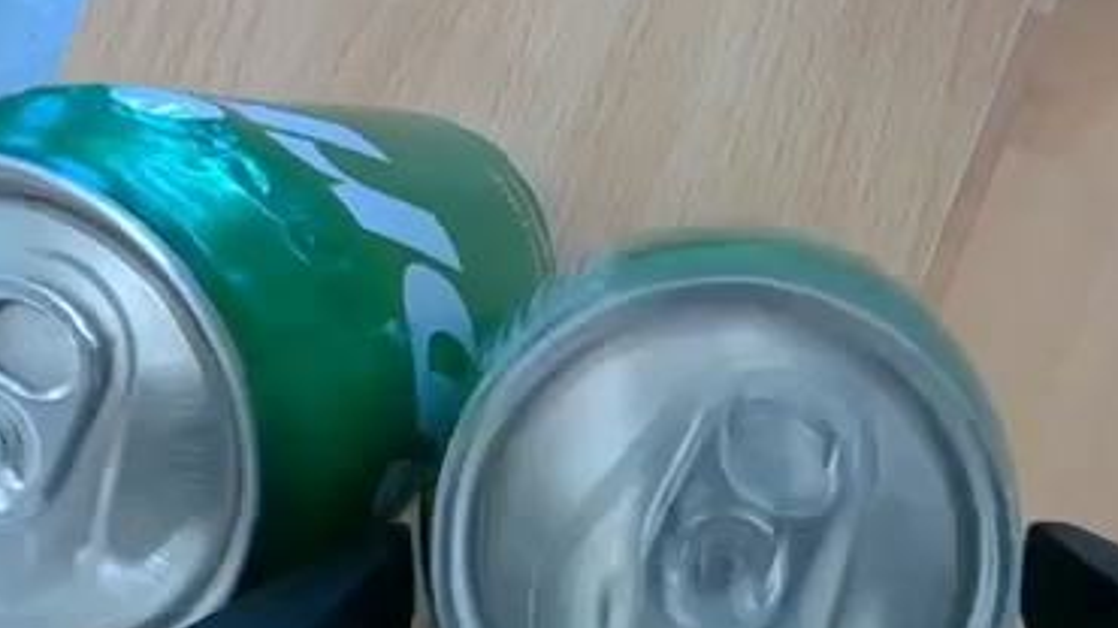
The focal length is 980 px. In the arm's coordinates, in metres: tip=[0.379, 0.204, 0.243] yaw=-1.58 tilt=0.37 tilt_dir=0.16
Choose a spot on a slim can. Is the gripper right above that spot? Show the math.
Slim can: at (729, 523)
Going straight down, the gripper lands at: (703, 563)
Error right in the image ≈ 0.003 m
Error up in the image ≈ 0.006 m
Image right, in the arm's axes = (cos(yaw), sin(yaw)) = (cos(-1.58), sin(-1.58)) = (-0.009, -1.000)
Image up, in the arm's axes = (-sin(yaw), cos(yaw)) = (1.000, -0.009)
Move = error right × image right + error up × image up = 0.003 × (-0.009, -1.000) + 0.006 × (1.000, -0.009) = (0.006, -0.003) m
Goal = tip + move = (0.379, 0.204) + (0.006, -0.003) = (0.385, 0.201) m
Length of the move = √(0.006² + (-0.003)²) = 0.007 m
Lined up (within 0.02 m)? 0.007 < 0.02, so yes
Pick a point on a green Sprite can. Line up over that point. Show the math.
Green Sprite can: at (116, 318)
Going straight down, the gripper lands at: (703, 563)
Error right in the image ≈ -0.055 m
Error up in the image ≈ 0.025 m
Image right, in the arm's axes = (cos(yaw), sin(yaw)) = (cos(-1.58), sin(-1.58)) = (-0.009, -1.000)
Image up, in the arm's axes = (-sin(yaw), cos(yaw)) = (1.000, -0.009)
Move = error right × image right + error up × image up = -0.055 × (-0.009, -1.000) + 0.025 × (1.000, -0.009) = (0.025, 0.055) m
Goal = tip + move = (0.379, 0.204) + (0.025, 0.055) = (0.404, 0.259) m
Length of the move = √(0.025² + 0.055²) = 0.060 m
Lined up to begin with (within 0.02 m)? 0.060 ≥ 0.02, so no
